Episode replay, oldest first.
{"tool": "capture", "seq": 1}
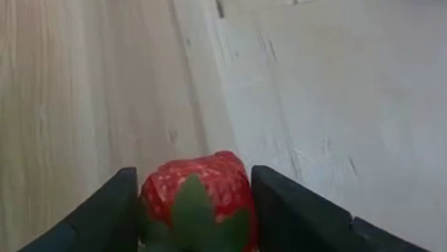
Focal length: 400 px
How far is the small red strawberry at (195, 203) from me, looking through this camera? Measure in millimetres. About 92 mm.
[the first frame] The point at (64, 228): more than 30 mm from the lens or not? Yes.
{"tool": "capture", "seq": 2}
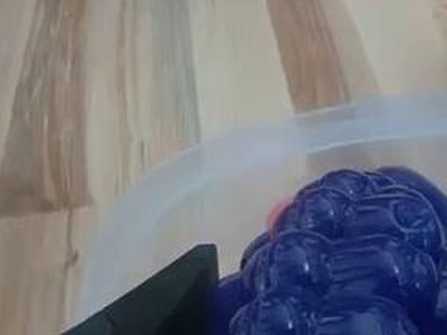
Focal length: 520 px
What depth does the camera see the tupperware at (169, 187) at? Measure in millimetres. About 222 mm.
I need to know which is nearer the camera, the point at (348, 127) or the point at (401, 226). The point at (401, 226).
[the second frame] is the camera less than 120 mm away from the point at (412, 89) No.
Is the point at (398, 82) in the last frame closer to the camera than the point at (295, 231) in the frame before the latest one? No.
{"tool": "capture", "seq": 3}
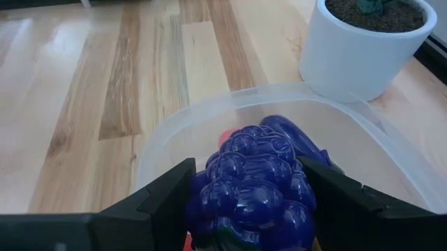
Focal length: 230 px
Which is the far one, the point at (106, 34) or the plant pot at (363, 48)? The point at (106, 34).
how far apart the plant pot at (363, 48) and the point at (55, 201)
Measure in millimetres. About 272 mm.
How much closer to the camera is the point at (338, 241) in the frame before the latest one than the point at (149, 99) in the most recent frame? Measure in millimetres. 155 mm.
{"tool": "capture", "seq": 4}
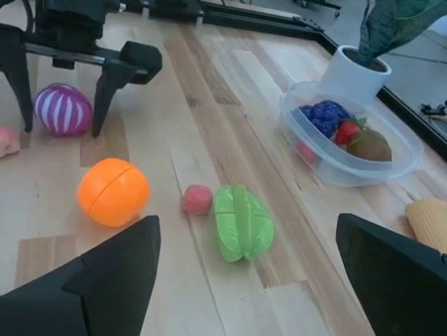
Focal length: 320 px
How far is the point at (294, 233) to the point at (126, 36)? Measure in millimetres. About 412 mm.
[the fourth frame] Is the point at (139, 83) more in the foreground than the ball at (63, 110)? No.
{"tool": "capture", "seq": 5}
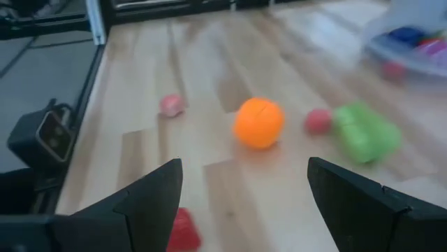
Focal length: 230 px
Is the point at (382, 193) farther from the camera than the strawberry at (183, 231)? No.
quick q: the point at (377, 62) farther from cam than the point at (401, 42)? Yes.
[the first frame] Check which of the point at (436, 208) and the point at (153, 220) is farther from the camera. The point at (436, 208).
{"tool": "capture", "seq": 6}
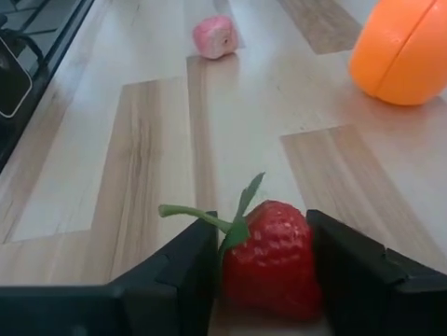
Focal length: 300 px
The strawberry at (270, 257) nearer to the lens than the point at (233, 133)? Yes.
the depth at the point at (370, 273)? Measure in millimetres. About 62 mm.
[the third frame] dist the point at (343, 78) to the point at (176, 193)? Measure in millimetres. About 194 mm.
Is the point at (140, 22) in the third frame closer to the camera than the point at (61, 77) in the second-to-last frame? Yes.
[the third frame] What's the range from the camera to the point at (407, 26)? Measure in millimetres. About 183 mm.
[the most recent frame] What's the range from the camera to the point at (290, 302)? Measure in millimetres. About 83 mm.
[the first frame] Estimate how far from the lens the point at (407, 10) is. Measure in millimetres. About 147 mm.
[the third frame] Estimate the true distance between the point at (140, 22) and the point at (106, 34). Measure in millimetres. About 50 mm.
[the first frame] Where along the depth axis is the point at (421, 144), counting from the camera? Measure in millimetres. About 131 mm.
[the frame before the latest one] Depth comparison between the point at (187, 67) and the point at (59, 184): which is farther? The point at (187, 67).
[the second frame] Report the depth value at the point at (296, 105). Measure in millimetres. About 244 mm.
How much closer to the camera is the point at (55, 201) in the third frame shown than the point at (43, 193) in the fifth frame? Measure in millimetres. 43 mm.
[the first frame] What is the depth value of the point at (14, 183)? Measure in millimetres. About 119 mm.
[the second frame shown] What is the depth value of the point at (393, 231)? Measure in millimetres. About 81 mm.
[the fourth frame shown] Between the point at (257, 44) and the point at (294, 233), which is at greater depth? The point at (257, 44).
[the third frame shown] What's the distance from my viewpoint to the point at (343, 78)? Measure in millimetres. About 208 mm.
